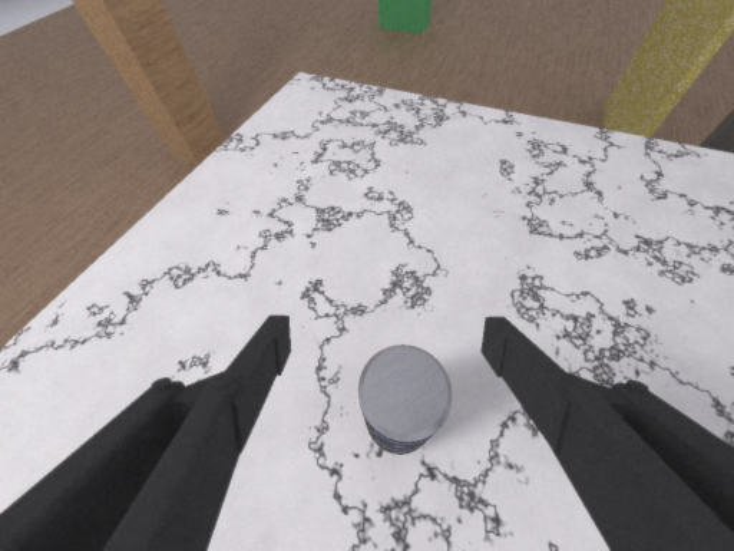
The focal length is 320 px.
Input: Does the can near <403, 398> or the point at <551, 284> sit farther from the camera?
Options: the point at <551, 284> | the can near <403, 398>
Output: the point at <551, 284>
Input: What's the distance to the point at <314, 416> from the camera position?
Options: 0.158 m | 0.329 m
Output: 0.329 m
Input: Depth reading at the point at <713, 48>?
Options: 0.545 m | 1.013 m
Output: 1.013 m
Input: Please tell me the depth of the point at <718, 7> as seen from the camera.
Options: 0.516 m | 0.131 m | 0.260 m | 1.023 m
Output: 1.023 m
